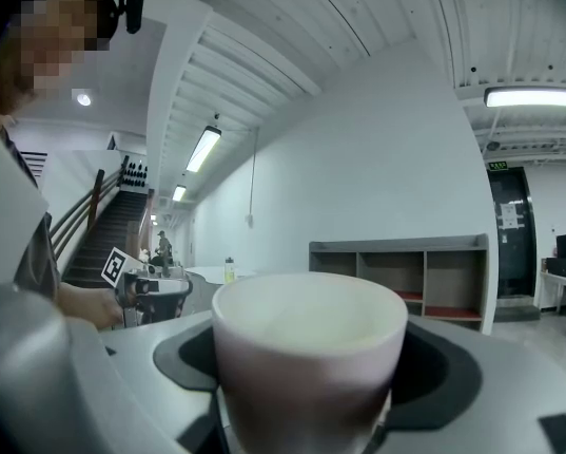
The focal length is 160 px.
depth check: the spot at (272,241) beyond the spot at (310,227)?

Yes.

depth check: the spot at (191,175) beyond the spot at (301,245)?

Yes.

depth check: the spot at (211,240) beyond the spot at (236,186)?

Yes.

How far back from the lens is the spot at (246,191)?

Roughly 2.04 m.

